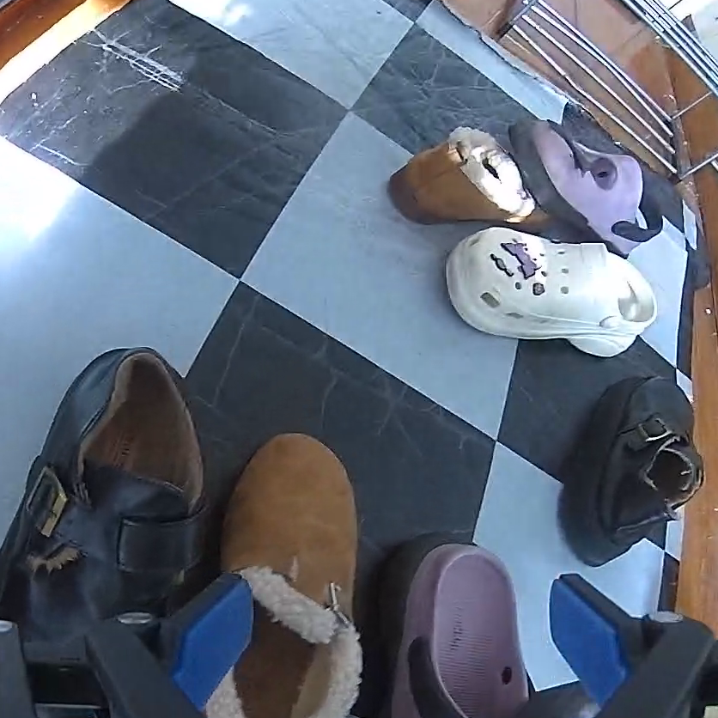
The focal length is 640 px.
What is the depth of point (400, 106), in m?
0.68
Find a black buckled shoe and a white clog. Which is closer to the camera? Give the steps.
Black buckled shoe: pixel (106, 498), depth ≈ 30.6 cm
White clog: pixel (550, 289), depth ≈ 59.2 cm
Compare the depths: 30.6 < 59.2
Answer: black buckled shoe
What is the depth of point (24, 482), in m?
0.36
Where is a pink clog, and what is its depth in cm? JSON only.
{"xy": [464, 644], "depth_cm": 44.3}
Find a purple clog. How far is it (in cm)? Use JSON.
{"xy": [587, 173], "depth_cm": 62.4}
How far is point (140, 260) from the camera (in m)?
0.45
